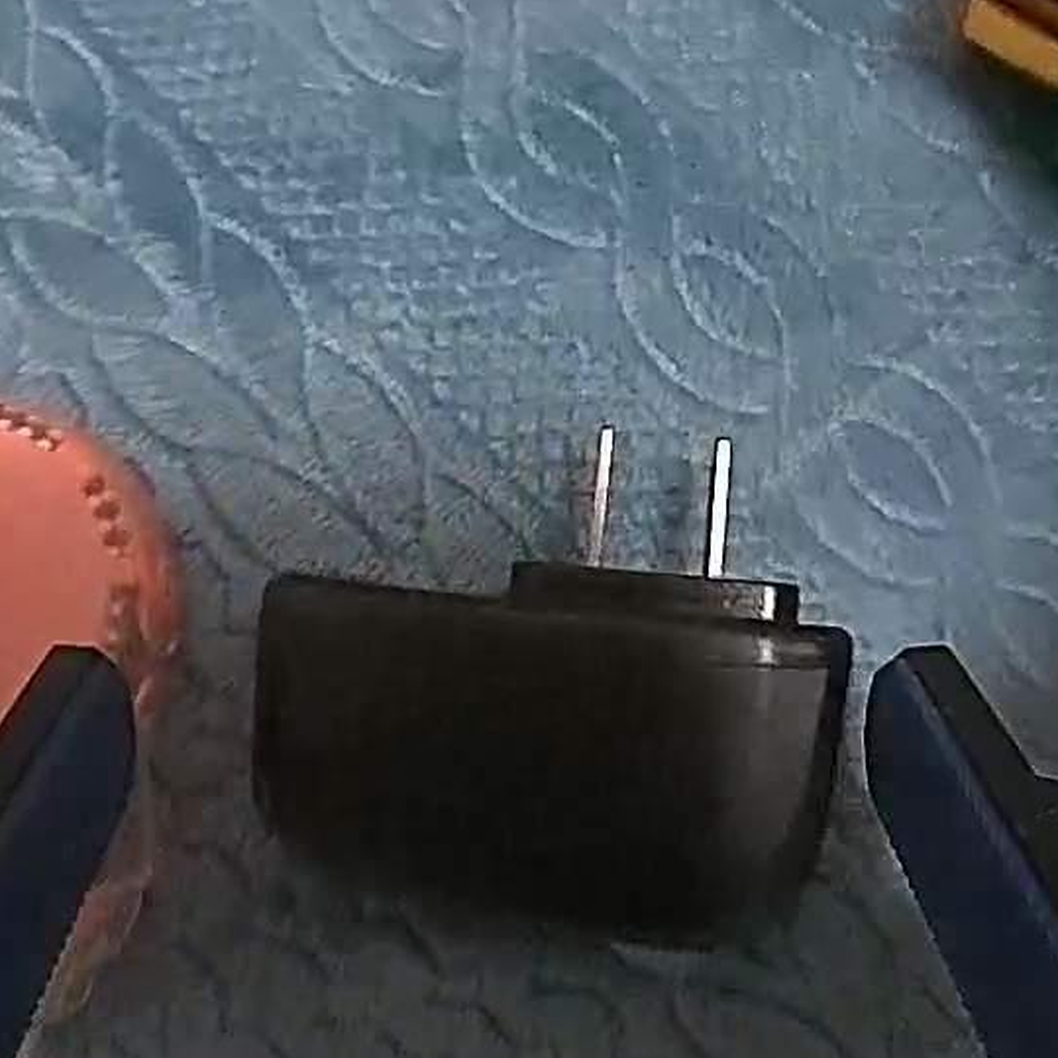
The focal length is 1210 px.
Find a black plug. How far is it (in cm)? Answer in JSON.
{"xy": [599, 742], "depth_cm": 11.0}
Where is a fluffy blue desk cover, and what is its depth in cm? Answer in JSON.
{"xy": [360, 26], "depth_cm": 15.4}
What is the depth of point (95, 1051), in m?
0.124
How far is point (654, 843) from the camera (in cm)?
10.8
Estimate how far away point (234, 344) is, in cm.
14.5
